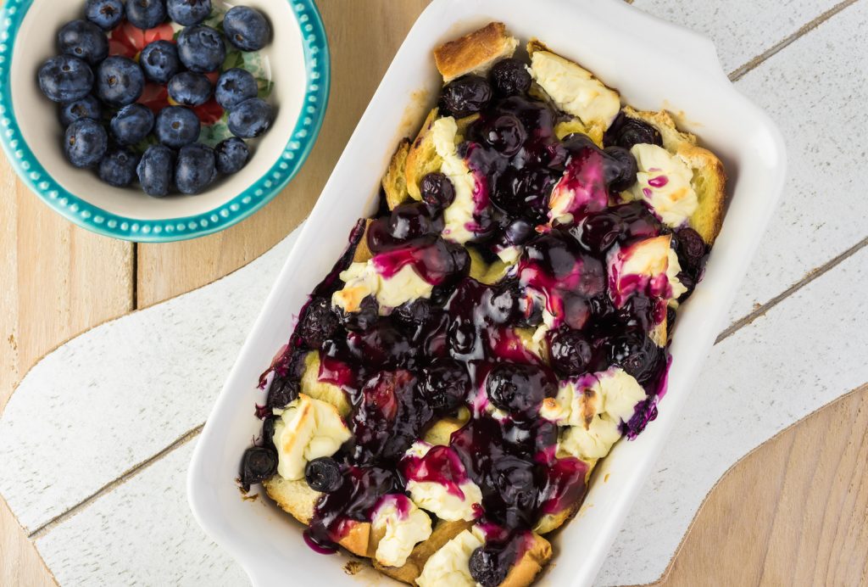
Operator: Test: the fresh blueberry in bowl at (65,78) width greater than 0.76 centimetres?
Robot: yes
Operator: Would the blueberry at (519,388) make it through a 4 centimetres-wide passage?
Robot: yes
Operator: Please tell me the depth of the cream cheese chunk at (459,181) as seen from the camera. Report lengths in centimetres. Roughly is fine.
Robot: 36 centimetres
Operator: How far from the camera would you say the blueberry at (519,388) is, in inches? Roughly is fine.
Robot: 14 inches
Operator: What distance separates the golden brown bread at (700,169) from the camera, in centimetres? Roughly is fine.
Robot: 36 centimetres
